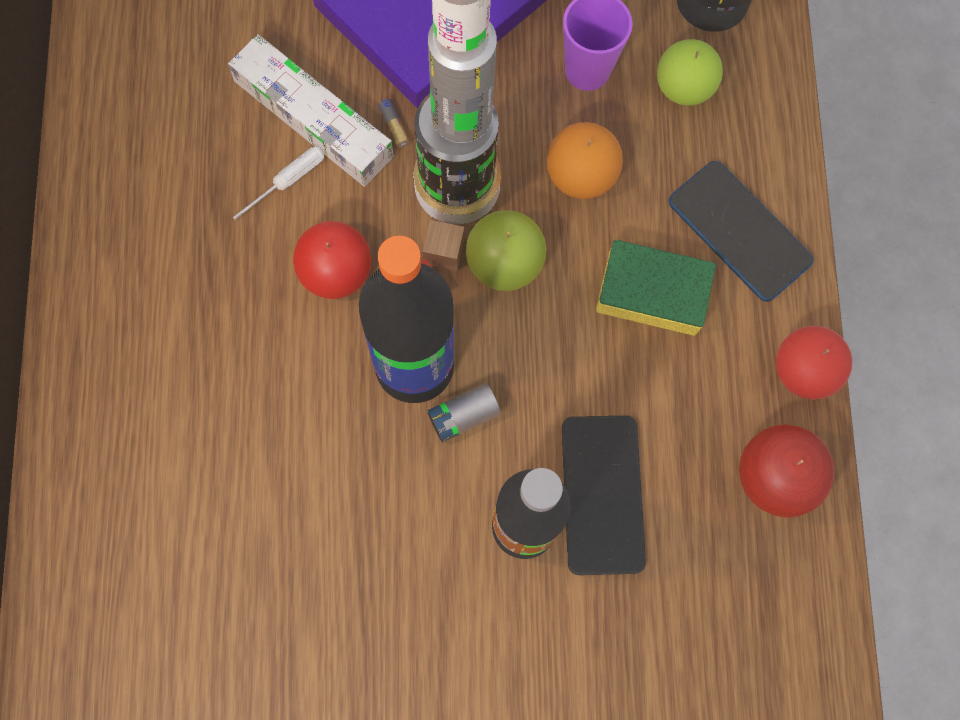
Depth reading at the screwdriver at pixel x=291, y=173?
113.8 centimeters
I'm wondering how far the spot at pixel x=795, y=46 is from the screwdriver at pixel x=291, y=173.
53.7 centimeters
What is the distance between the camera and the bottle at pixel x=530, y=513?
87.6 centimeters
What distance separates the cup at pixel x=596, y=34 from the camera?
116.6 centimeters
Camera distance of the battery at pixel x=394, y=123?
115.6 centimeters
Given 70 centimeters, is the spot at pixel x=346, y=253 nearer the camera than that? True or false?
False
